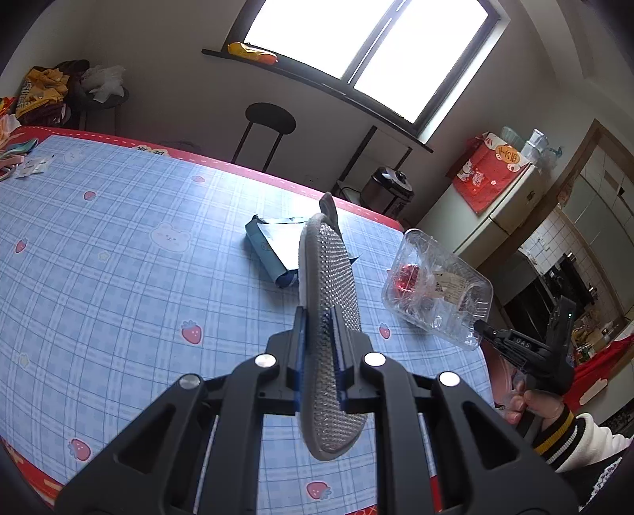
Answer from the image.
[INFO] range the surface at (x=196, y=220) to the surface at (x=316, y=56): 1.24 metres
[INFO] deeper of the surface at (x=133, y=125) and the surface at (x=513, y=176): the surface at (x=513, y=176)
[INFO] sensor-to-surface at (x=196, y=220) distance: 0.36 metres
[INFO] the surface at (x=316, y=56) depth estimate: 1.02 metres
